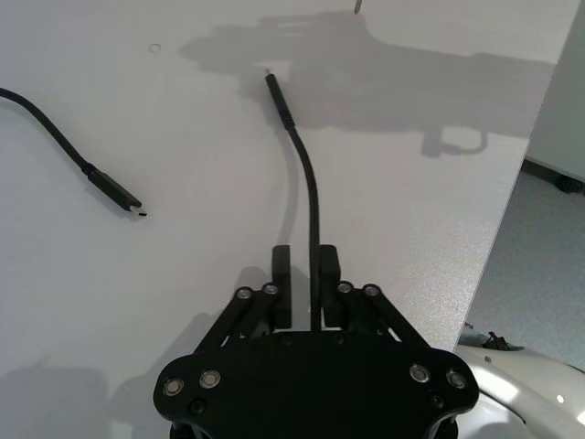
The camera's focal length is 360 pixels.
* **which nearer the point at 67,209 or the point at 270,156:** the point at 67,209
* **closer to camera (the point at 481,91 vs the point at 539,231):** the point at 481,91
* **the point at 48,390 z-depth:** 14.5 centimetres
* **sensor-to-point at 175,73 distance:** 23.1 centimetres
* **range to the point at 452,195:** 22.8 centimetres
